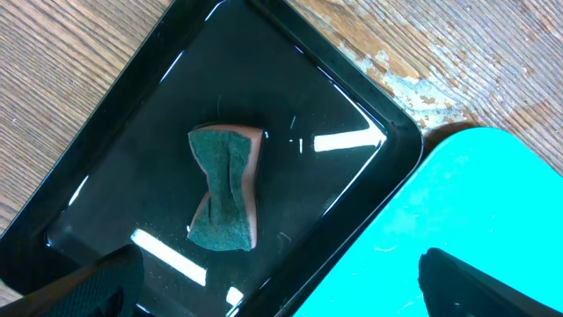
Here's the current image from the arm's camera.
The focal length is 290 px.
Input: In the end effector frame, what up/down move lines me up with the black tray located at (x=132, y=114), in millimeters? Answer in a sentence.
Output: Go 7 mm up.
Input: How far off is the green-and-pink sponge from the hand's fingertips, in millimeters? Tell me briefly.
Output: About 121 mm straight-line.
Input: Project the fingertip-to-black tray vector onto the approach axis: how long is it, in millimeters? Tell me briefly.
Output: 140 mm.
Input: Please say whether the black tray lies to the right of the robot's hand.
Output: no
